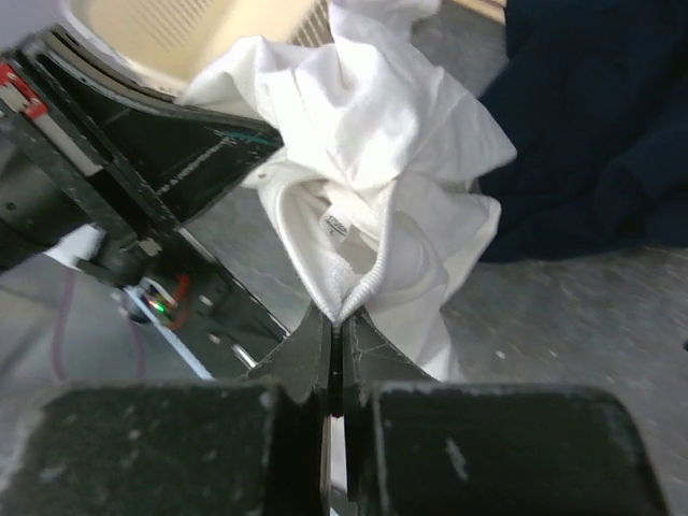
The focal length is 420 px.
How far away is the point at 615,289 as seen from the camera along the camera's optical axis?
45.3 centimetres

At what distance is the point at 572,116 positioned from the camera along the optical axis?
0.456 metres

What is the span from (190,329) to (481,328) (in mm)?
377

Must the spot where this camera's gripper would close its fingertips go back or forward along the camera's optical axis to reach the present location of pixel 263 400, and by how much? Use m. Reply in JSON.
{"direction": "back", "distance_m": 0.116}

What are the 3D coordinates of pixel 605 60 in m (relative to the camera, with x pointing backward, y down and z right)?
(-0.429, -0.205, 0.271)

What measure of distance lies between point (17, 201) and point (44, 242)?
0.025 m

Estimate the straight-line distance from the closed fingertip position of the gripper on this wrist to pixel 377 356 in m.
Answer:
0.061

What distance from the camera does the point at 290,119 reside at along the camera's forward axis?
161 mm

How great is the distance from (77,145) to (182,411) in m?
0.182

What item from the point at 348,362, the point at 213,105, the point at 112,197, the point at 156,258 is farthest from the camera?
the point at 156,258

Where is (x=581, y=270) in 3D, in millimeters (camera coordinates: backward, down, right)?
(-465, 12, 265)

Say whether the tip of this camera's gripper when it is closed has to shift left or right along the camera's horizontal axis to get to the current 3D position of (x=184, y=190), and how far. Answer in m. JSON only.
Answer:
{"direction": "left", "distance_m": 0.081}

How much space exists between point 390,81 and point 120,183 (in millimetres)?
128

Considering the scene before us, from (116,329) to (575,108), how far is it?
0.656 meters

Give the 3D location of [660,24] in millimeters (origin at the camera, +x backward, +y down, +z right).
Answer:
(-401, -227, 305)

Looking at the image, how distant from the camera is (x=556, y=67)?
452 millimetres

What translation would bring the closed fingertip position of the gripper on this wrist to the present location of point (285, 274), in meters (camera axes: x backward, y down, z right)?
(-0.403, 0.003, -0.075)

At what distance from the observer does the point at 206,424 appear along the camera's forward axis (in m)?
0.032

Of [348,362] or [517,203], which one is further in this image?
[517,203]

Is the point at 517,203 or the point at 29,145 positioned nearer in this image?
the point at 29,145

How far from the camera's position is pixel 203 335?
1.846 ft

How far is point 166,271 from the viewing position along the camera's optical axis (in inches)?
22.61

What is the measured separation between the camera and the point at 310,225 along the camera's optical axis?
5.59 inches

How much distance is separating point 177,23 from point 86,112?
1.655ft

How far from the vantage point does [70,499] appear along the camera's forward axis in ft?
0.096

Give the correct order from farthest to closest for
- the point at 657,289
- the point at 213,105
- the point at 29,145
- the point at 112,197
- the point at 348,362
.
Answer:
1. the point at 657,289
2. the point at 213,105
3. the point at 112,197
4. the point at 29,145
5. the point at 348,362

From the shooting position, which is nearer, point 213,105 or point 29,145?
point 29,145
